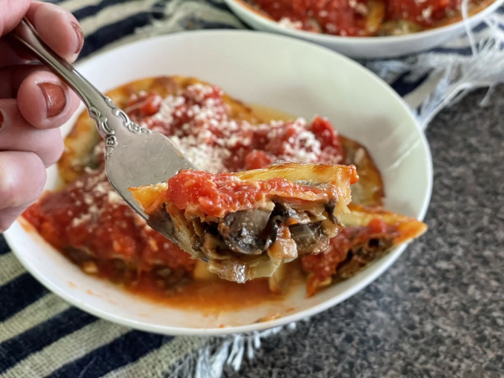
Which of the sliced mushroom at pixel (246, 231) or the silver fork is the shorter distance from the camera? The sliced mushroom.
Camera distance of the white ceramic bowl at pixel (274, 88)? 39.7 cm.
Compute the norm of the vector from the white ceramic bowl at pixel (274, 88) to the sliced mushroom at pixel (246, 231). 17.0 cm.
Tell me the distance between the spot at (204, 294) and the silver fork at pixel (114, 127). 8.5 cm.
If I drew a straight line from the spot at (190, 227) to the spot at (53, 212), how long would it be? 10.9 cm.
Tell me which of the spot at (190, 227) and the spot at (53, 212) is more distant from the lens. The spot at (53, 212).
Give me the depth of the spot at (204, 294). 32.0 cm.
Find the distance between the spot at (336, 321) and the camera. 31.4 cm.
